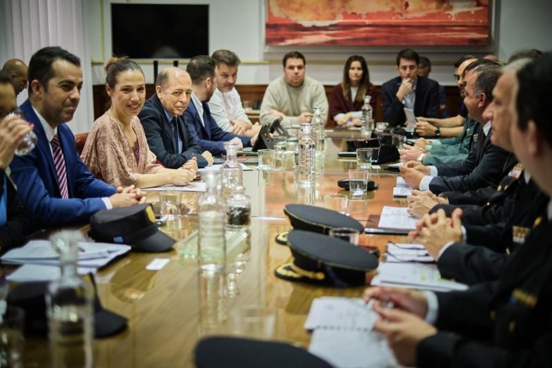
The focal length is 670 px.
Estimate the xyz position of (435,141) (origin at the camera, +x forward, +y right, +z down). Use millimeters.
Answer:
(5121, 1224, -329)

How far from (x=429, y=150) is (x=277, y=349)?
3739 mm

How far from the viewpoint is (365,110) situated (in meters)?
6.04

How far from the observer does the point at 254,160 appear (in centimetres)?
422

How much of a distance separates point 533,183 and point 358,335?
795 millimetres

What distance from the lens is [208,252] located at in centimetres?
180

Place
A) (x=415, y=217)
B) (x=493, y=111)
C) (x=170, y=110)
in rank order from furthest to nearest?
(x=170, y=110)
(x=415, y=217)
(x=493, y=111)

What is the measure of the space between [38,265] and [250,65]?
22.6ft

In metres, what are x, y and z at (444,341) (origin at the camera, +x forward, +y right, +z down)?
(1.25, 0.32, 0.30)

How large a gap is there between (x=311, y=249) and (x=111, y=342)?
0.57 meters

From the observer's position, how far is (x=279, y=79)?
23.6 ft

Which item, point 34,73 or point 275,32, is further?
point 275,32

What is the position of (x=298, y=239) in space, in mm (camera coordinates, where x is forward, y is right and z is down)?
(1734, 58, 146)

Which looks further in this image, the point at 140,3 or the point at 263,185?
the point at 140,3

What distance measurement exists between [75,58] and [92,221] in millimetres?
961

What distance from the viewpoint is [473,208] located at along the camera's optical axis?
7.98 feet

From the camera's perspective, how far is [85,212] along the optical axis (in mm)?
2361

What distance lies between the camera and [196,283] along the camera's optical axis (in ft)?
5.59

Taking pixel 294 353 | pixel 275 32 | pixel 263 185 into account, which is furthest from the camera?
pixel 275 32

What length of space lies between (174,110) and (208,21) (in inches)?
177

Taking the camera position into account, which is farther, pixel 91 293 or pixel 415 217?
pixel 415 217

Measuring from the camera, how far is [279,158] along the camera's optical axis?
4.21 m

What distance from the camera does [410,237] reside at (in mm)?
1990
